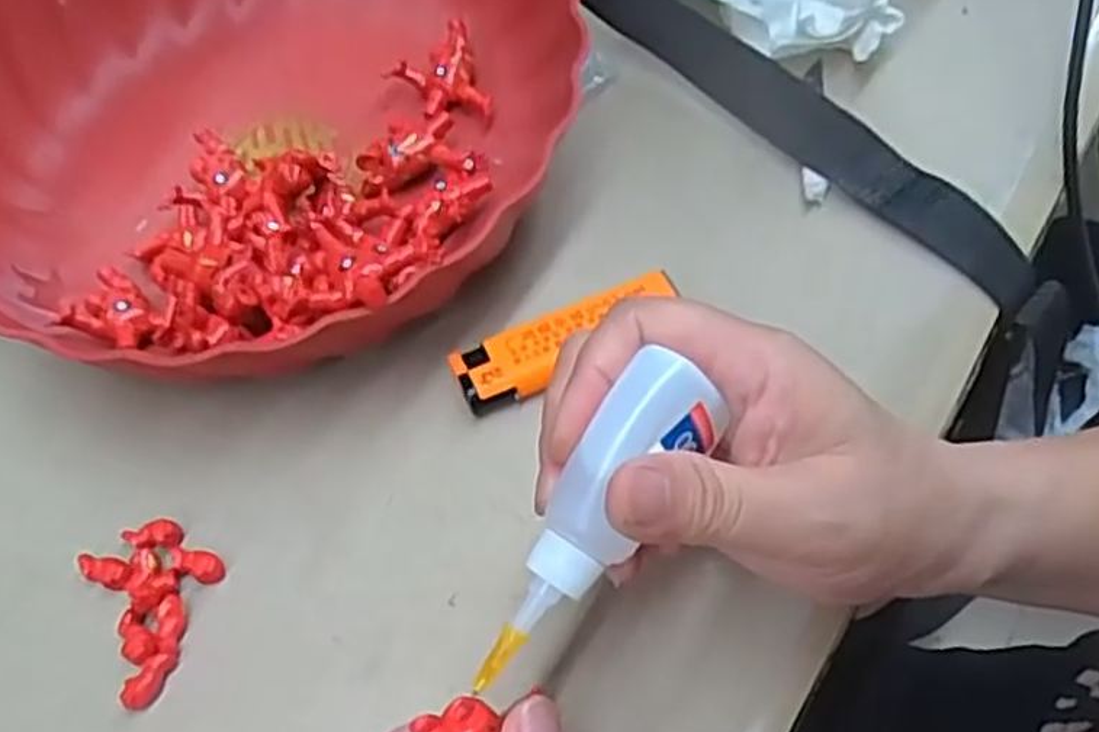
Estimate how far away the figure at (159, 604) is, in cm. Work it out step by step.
Opposite edges: (84, 552), (134, 713)
True size ~ 5.2 cm
Apparent size = sqrt((134 - 84)**2 + (713 - 552)**2) = 169 px
Focal length ~ 990 px
Depth = focal length * true size / apparent size = 990 * 5.2 / 169 = 30.5 cm
